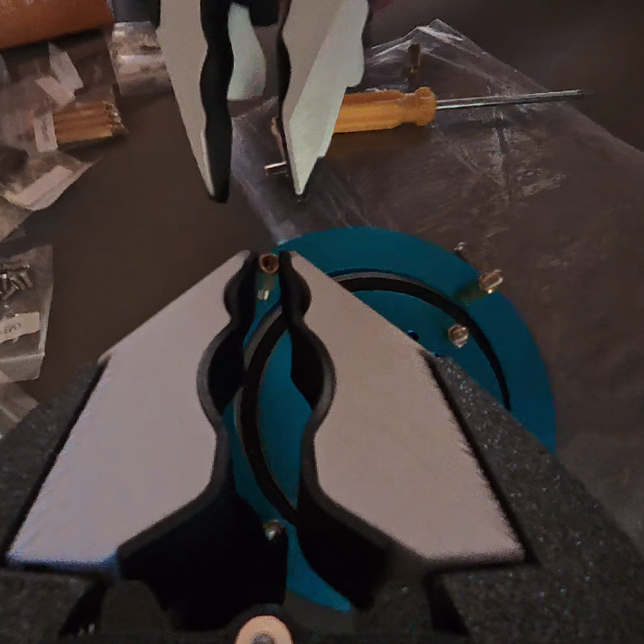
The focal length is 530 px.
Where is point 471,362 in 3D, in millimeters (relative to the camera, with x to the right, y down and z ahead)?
(48, 13, 180)

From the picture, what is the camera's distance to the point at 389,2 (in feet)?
0.976

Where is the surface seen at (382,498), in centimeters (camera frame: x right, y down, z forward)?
(0.8, 2.3, 7.3)

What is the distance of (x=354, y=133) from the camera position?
0.261 metres

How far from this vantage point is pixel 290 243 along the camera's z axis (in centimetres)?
18.0

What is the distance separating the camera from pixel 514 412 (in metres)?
0.182

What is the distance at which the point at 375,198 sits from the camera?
0.245 metres

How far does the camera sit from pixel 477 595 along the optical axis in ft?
0.207

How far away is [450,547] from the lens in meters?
0.067

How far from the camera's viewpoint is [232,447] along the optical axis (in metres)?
0.163

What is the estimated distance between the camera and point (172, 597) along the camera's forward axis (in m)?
0.072
